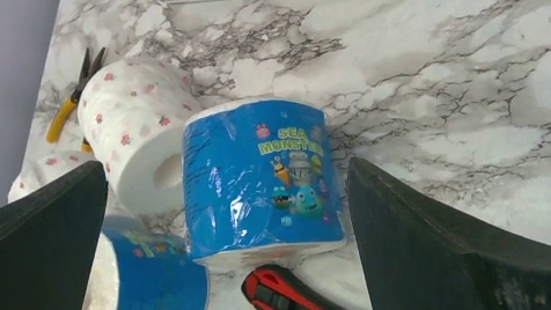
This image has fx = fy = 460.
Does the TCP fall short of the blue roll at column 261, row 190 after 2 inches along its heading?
yes

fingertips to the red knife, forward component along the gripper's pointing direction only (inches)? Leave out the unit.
1.1

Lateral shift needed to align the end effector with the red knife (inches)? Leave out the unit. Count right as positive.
1.7

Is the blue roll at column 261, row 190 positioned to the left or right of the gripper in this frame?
right

